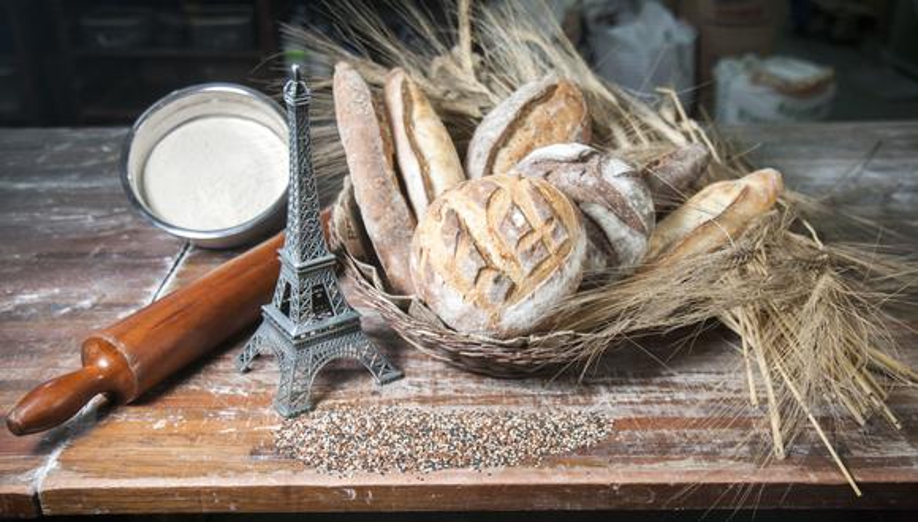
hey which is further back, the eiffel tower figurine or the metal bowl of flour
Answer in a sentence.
Of the pair the eiffel tower figurine and the metal bowl of flour, the one farther out is the metal bowl of flour.
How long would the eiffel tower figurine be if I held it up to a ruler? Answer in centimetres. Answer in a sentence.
From one end to the other, the eiffel tower figurine is roughly 32 cm.
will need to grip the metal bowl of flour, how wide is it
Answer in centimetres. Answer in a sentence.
To fit around the metal bowl of flour, the fingers should spread 19 cm.
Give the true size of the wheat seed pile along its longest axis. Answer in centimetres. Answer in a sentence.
The real-world length of the wheat seed pile comes to approximately 30 cm.
